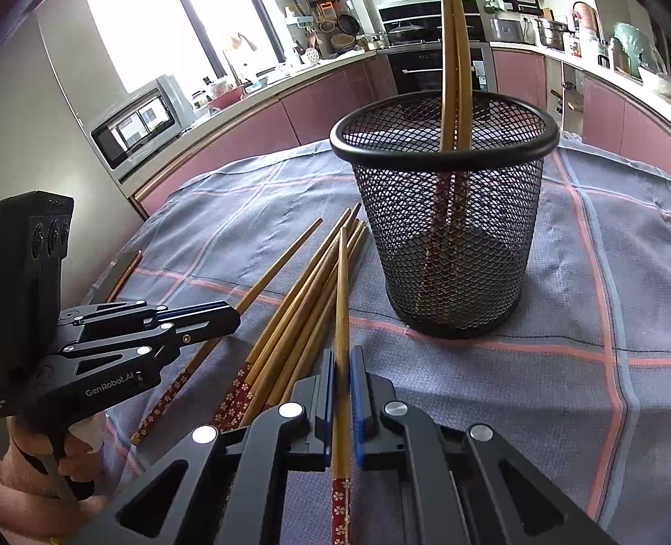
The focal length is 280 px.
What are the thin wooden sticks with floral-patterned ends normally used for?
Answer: Picking up food to eat
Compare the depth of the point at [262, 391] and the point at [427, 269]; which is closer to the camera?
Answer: the point at [427, 269]
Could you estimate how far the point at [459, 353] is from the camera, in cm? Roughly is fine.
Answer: roughly 12 centimeters
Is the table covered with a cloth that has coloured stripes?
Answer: Yes, the tablecloth has coloured stripes running across it.
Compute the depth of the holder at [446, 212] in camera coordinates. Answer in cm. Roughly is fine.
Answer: roughly 8 centimeters
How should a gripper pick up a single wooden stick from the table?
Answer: Pinch it gently across its narrow width
